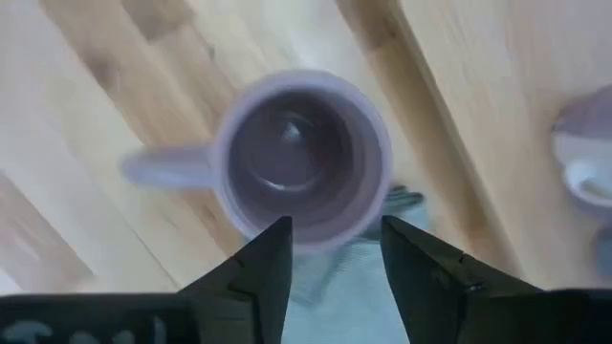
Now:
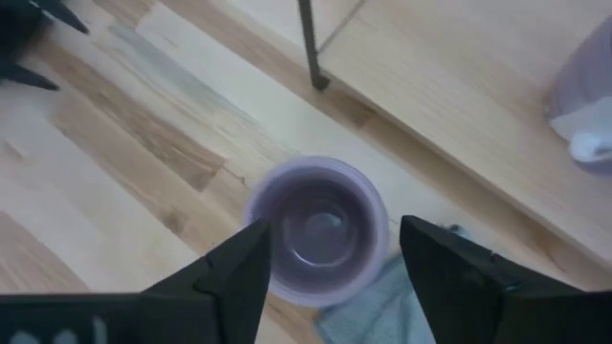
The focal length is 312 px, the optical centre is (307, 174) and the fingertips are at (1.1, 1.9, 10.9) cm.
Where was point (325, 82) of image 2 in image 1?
out of view
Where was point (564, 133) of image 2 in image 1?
[562, 155]
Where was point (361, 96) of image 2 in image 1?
[399, 9]
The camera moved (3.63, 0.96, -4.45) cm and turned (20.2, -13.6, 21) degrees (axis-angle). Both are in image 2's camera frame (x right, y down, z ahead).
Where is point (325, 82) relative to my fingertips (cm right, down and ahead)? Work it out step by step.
In image 1: out of view, so can't triangulate
Estimated depth ~ 29.7 cm
Right of the camera = (x - centre x) * depth / focal length = (325 - 307) * 29.7 / 312 = 1.7 cm
Down from the camera = (y - centre y) * depth / focal length = (82 - 174) * 29.7 / 312 = -8.8 cm
From the fingertips = (right, down, depth) - fingertips = (1.7, -8.8, 29.7) - (1.1, 1.9, 10.9) = (0.6, -10.7, 18.8) cm
Would the fingertips close on that exact spot? no
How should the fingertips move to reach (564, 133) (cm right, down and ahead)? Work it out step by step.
In image 1: (562, 155)
Lens distortion: small
Without the rotation = (562, 155) rotated by (-20.2, 13.6, -21) degrees = (700, 143)
Disparity in x = 700 - 564 = 136 px
Pixels from centre = 700 - 307 = 393 px
Depth = (focal length * move right - pixels from centre * move ahead) / disparity = (312 * 3.63 - 393 * (-4.45)) / 136 = (1132.56 - (-1748.85)) / 136 = 2881.41 / 136 = 21.2 cm
Right of the camera ~ 17.7 cm
Down from the camera ~ -2.8 cm
From the fingertips = (right, down, depth) - fingertips = (17.7, -2.8, 21.2) - (1.1, 1.9, 10.9) = (16.6, -4.7, 10.3) cm
Would the fingertips close on that exact spot? no
